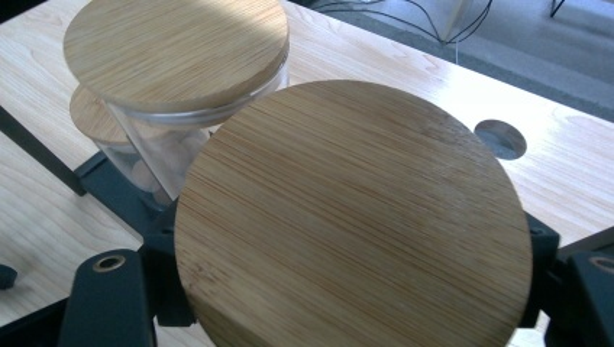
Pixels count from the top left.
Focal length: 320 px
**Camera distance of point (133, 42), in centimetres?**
Looks like 9.4 cm.

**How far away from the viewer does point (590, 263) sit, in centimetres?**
Close to 6.3 cm.

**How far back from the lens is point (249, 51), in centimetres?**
Around 9.4 cm.

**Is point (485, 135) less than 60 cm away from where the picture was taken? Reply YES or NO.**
YES.

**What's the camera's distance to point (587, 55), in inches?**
Roughly 55.7 in.

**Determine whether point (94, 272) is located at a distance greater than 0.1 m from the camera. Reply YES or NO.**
NO.

